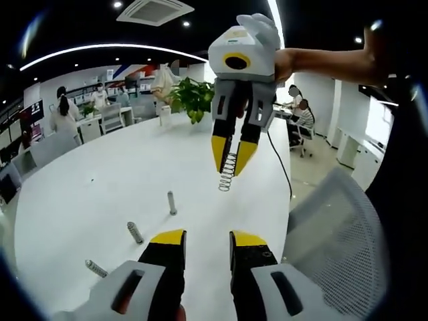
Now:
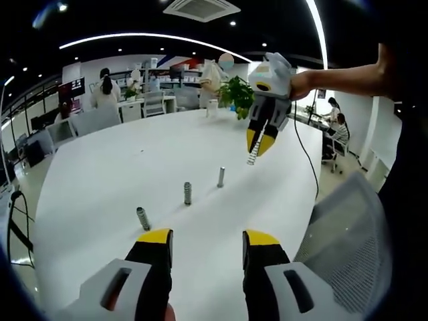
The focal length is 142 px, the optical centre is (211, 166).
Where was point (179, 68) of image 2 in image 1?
[134, 77]
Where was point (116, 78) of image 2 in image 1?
[74, 95]
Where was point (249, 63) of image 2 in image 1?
[204, 62]
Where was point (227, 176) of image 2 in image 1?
[181, 197]
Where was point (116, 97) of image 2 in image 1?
[74, 117]
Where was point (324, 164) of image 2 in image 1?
[292, 151]
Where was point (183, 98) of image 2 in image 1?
[141, 108]
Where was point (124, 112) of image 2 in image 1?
[83, 131]
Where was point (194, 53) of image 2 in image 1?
[150, 60]
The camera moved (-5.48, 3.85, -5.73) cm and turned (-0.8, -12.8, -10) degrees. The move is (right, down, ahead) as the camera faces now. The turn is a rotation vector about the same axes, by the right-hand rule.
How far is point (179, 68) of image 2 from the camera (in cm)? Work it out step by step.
In image 1: (134, 77)
Lens distortion: too large to triangulate
Depth by eye ≈ 328.4 cm
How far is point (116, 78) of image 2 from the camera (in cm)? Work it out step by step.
In image 1: (74, 95)
Lens distortion: too large to triangulate
Depth by eye ≈ 348.4 cm
